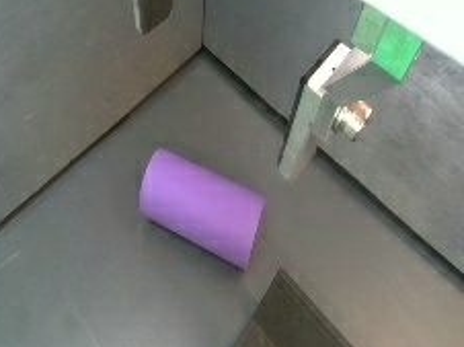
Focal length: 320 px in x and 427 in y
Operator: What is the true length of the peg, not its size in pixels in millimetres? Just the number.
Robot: 98
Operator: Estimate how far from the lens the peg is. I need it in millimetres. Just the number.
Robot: 264
